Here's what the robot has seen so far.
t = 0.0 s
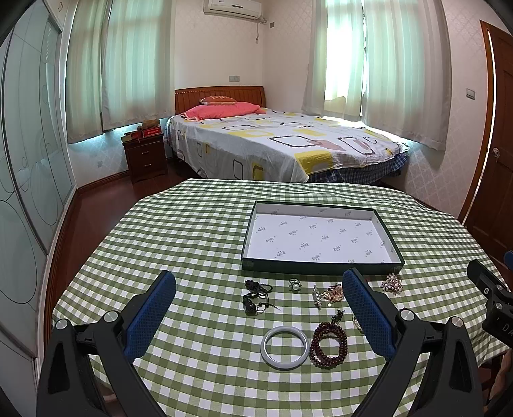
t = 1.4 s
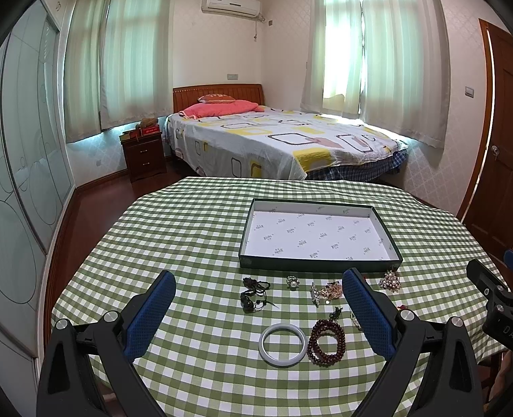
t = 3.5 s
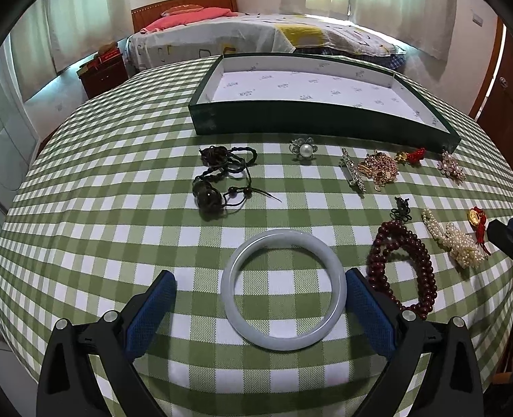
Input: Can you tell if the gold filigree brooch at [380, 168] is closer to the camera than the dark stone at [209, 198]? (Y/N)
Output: N
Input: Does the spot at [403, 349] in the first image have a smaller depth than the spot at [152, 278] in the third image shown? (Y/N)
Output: Y
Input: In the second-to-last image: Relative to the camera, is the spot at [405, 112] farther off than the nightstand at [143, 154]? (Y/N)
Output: N
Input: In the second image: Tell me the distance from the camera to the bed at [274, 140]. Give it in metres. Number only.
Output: 0.944
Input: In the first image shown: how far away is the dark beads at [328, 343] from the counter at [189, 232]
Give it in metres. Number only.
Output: 0.385
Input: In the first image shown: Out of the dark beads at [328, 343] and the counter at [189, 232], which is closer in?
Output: dark beads
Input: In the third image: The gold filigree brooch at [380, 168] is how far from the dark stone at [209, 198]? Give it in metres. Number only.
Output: 0.146
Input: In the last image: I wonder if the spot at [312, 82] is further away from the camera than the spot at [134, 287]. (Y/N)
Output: Y
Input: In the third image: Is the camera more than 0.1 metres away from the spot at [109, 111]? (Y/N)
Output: Y
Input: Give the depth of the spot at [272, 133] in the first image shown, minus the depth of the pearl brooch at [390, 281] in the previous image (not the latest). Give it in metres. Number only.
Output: 0.847
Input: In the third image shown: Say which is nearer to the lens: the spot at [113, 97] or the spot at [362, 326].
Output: spot at [362, 326]
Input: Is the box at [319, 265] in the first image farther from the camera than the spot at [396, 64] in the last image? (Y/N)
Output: N
